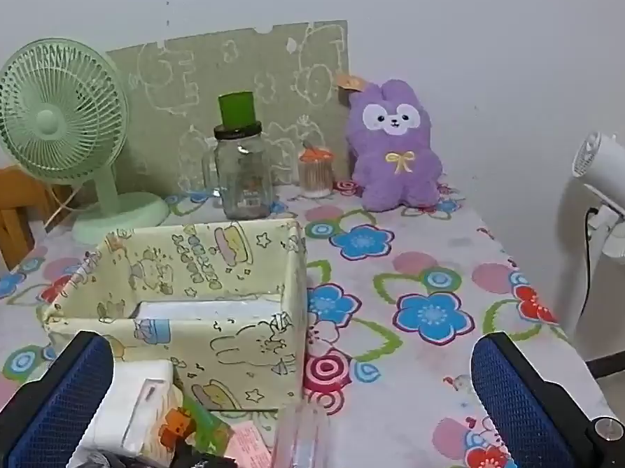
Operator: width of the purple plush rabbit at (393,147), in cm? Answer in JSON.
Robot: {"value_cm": 12.5}
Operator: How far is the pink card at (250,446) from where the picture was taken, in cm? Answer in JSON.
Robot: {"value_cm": 27.6}
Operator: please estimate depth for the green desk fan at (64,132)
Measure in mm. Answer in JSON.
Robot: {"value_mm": 513}
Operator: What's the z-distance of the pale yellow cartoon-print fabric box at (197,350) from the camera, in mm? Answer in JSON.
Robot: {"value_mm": 284}
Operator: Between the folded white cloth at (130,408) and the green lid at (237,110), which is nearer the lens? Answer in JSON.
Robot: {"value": "folded white cloth"}
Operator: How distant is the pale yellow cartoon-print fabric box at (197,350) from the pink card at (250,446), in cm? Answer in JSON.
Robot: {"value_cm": 8.1}
